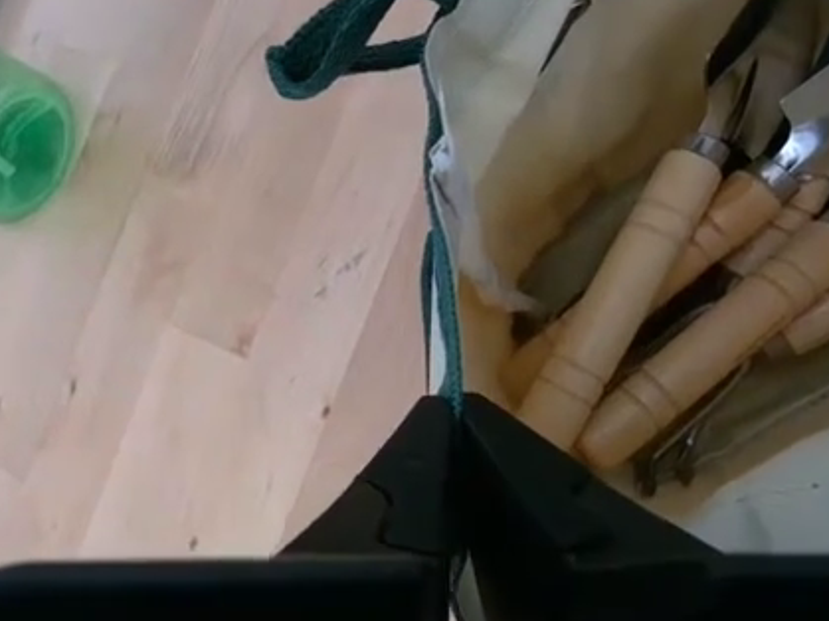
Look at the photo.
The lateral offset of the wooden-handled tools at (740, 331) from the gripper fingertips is 84mm to the right.
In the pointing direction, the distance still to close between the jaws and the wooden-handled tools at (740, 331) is 61mm.
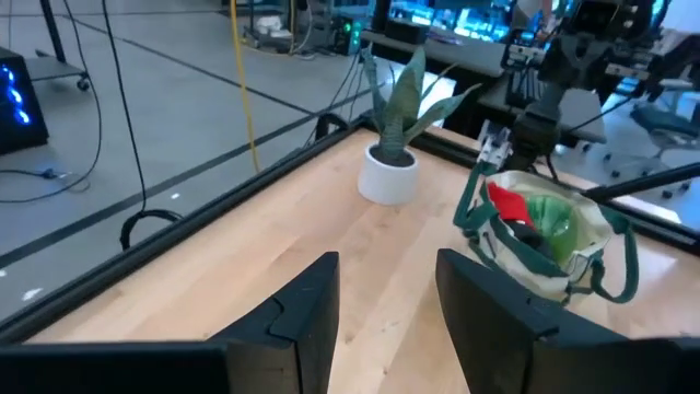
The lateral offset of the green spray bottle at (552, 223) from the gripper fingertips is 241mm to the right.
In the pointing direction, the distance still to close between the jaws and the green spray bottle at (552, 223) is 312mm.
